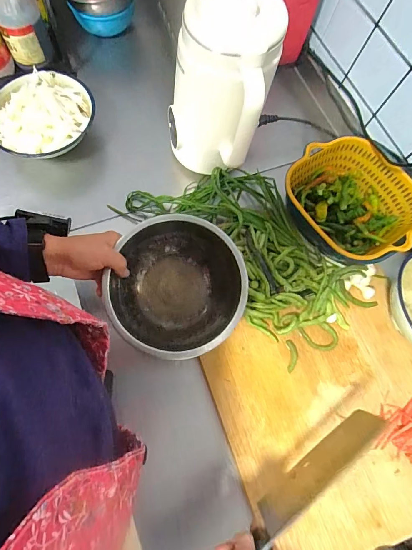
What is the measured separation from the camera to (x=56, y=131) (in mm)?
563

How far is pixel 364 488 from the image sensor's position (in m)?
0.51

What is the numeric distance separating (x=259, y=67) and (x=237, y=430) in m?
0.49

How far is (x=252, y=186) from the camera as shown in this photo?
645mm

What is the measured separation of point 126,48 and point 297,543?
1015mm

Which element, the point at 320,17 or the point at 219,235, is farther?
the point at 320,17

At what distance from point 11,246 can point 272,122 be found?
0.51 metres

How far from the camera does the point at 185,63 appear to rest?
0.43 m

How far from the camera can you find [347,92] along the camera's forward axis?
2.241ft

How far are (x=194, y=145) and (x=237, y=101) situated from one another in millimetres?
146

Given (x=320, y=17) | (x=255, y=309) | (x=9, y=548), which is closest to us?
(x=9, y=548)

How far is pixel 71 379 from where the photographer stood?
256mm

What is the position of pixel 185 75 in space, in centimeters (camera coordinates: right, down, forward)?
(-3.2, -28.8, 45.1)

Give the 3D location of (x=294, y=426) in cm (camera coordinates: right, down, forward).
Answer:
(12.2, 21.5, 51.9)

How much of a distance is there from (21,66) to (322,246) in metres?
0.70

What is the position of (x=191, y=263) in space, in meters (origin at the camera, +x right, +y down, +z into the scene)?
(-0.026, -0.021, 0.493)

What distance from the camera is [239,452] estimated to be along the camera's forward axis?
50.3 centimetres

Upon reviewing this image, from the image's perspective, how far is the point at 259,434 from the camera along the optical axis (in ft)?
1.67

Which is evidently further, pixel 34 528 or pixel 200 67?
pixel 200 67

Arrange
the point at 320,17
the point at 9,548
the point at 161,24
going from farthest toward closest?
1. the point at 161,24
2. the point at 320,17
3. the point at 9,548

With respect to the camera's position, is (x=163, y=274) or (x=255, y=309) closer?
(x=163, y=274)

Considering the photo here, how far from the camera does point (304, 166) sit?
57.4 cm

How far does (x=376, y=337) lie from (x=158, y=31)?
800mm
